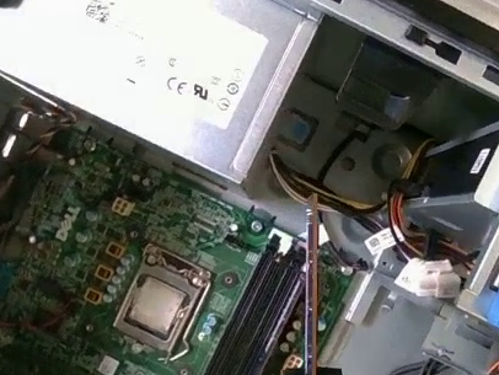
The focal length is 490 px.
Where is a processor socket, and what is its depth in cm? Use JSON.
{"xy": [170, 287], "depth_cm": 34.3}
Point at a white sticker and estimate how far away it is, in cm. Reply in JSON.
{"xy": [484, 153], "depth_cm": 21.8}
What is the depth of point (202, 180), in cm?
35.5
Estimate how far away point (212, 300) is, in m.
0.350
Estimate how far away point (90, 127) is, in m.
0.351
